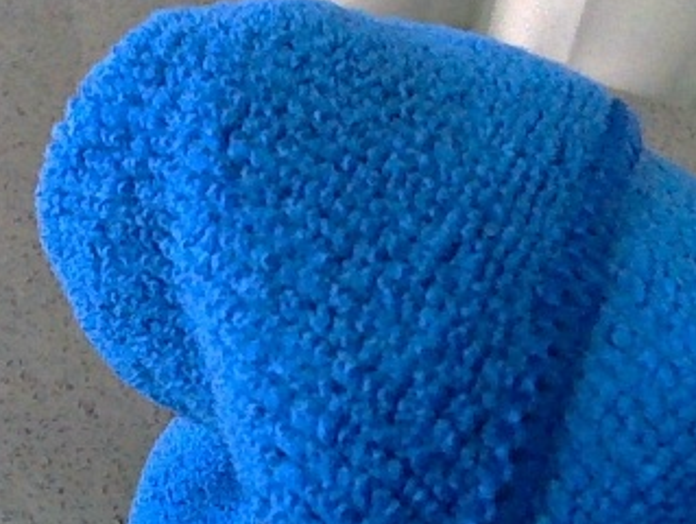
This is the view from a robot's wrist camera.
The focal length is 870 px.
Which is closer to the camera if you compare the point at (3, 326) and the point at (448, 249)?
The point at (448, 249).
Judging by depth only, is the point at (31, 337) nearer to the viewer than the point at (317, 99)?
no
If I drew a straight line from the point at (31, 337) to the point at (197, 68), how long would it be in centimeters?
Estimated: 32 centimeters.
